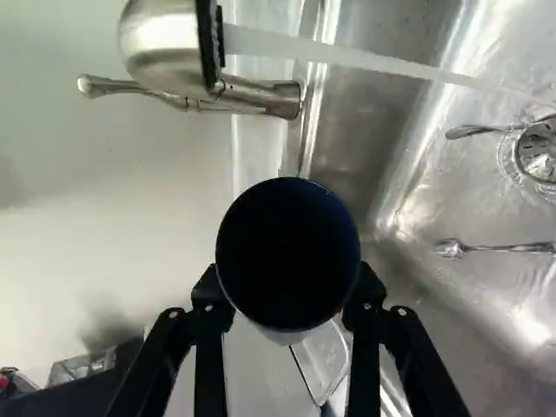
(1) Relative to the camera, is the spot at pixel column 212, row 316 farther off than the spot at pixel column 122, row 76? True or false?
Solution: False.
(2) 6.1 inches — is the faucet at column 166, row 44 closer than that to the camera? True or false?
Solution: True.
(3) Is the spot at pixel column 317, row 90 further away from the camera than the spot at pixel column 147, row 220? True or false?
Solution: False.
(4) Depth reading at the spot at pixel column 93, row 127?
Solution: 12.8 inches.
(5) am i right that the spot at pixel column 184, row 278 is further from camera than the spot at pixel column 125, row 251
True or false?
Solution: True.
